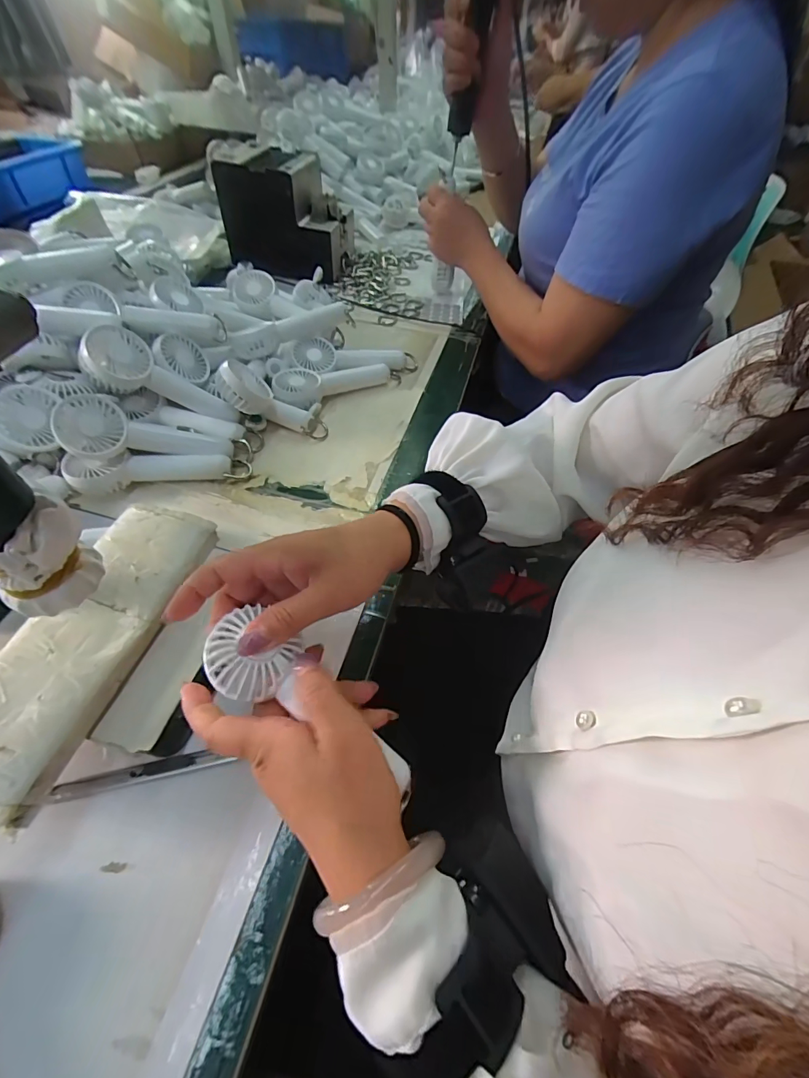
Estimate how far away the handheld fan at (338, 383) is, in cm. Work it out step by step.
Edges: (270, 385), (390, 380)
Physical size: about 15.0 cm
Size in the image = sqrt((390 - 270)^2 + (385 - 380)^2) = 120 px
Focal length: about 420 px
Distance from the camera = focal length * physical size / size in the image = 420 * 15.0 / 120 = 52.5 cm
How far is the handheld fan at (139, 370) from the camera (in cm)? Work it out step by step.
Edges: (98, 325), (232, 424)
Physical size: about 17.5 cm
Size in the image = sqrt((232 - 98)^2 + (424 - 325)^2) = 167 px
Distance from the camera = focal length * physical size / size in the image = 420 * 17.5 / 167 = 44.0 cm
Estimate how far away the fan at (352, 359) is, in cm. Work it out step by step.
Edges: (292, 355), (410, 355)
Physical size: about 15.7 cm
Size in the image = 410 - 292 = 118 px
Distance from the camera = focal length * physical size / size in the image = 420 * 15.7 / 118 = 55.9 cm
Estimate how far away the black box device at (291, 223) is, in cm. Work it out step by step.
Edges: (221, 215), (353, 215)
Physical size: about 21.8 cm
Size in the image = 353 - 221 = 132 px
Distance from the camera = focal length * physical size / size in the image = 420 * 21.8 / 132 = 69.4 cm
